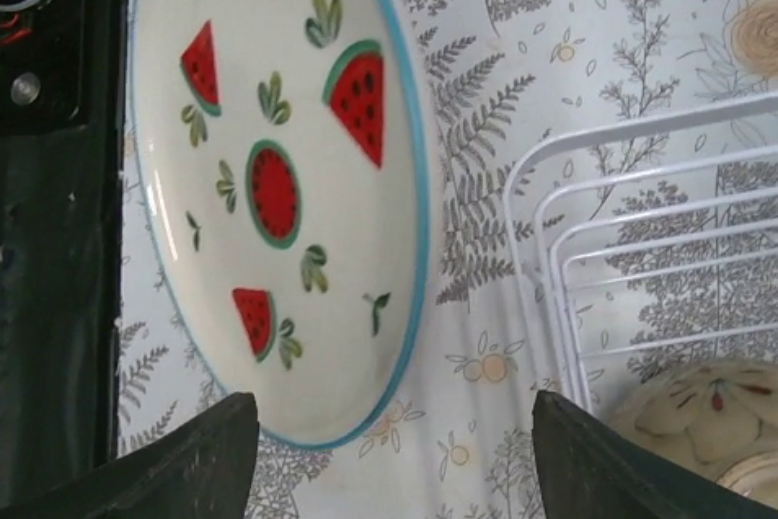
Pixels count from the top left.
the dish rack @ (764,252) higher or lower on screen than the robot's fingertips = Higher
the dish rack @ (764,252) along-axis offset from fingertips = 12 cm
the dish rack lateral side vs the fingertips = Right
